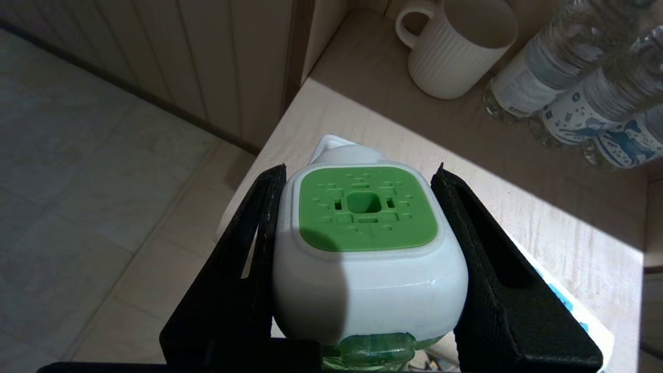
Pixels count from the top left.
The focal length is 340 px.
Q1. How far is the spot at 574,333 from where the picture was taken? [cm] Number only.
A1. 6.1

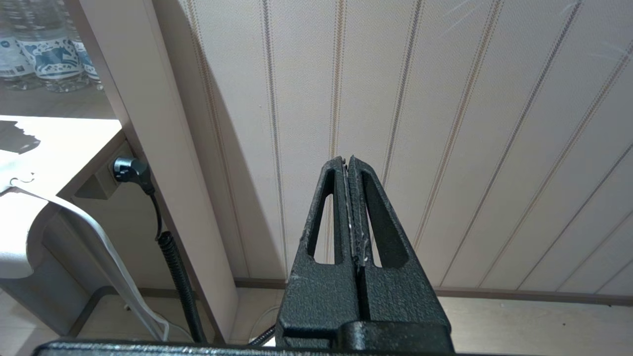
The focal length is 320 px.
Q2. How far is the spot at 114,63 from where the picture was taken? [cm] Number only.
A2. 39.0

